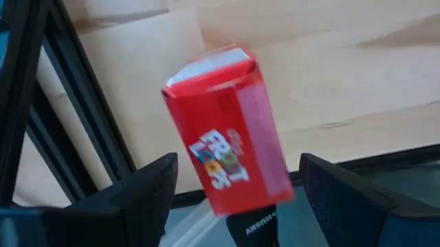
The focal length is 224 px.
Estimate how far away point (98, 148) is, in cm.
22.5
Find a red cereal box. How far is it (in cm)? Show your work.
Location: (227, 130)
Opposite edges: (186, 146), (272, 117)
Apparent size = √((272 − 186)² + (146 − 117)²) = 91 px
Real size ≈ 4.2 cm
Depth = focal length × real size / apparent size = 224 × 4.2 / 91 = 10.3 cm
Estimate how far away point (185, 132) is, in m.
0.10
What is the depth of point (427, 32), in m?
0.20
